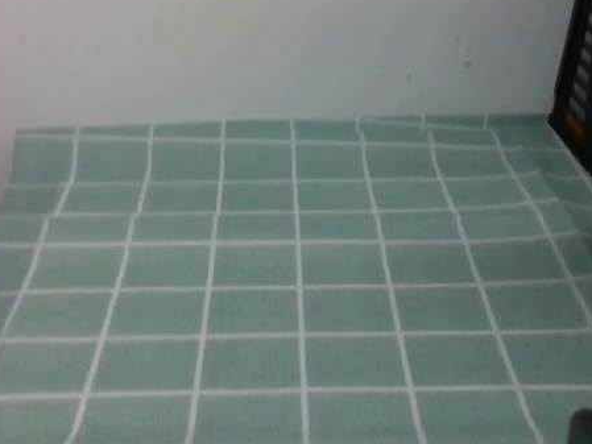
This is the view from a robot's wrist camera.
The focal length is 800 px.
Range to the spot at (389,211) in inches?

The spot at (389,211) sits about 19.6 in away.

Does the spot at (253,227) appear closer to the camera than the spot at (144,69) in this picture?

Yes.

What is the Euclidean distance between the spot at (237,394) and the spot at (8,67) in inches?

~12.3 in

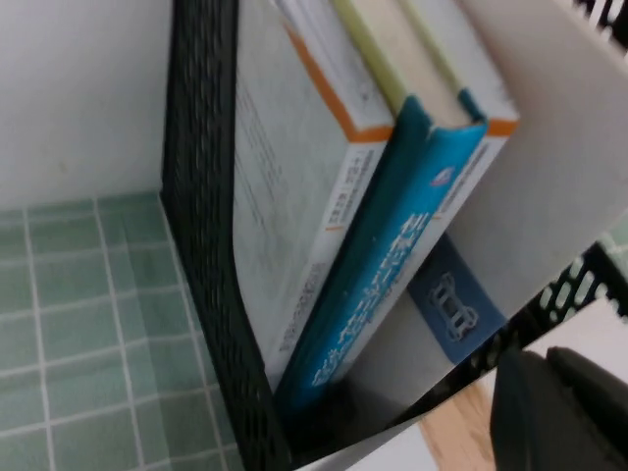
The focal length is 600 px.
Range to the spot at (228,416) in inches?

The spot at (228,416) sits about 16.0 in away.

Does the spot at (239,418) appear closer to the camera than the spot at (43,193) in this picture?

Yes.

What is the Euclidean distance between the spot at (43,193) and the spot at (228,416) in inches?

~8.3 in

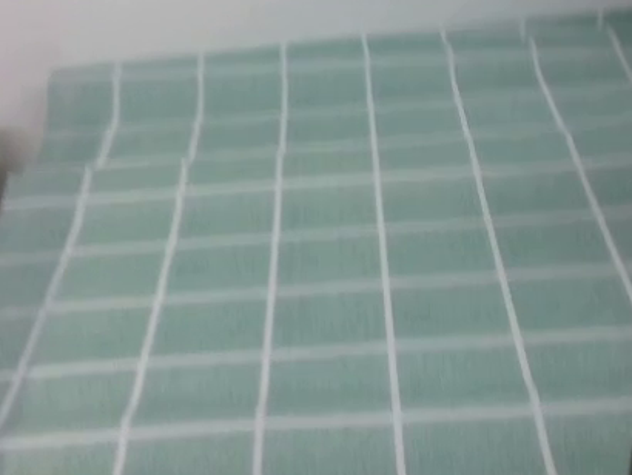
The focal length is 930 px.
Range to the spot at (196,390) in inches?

The spot at (196,390) sits about 14.1 in away.

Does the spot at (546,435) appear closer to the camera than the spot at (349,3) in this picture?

Yes.

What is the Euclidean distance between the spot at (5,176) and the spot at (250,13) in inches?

~7.2 in

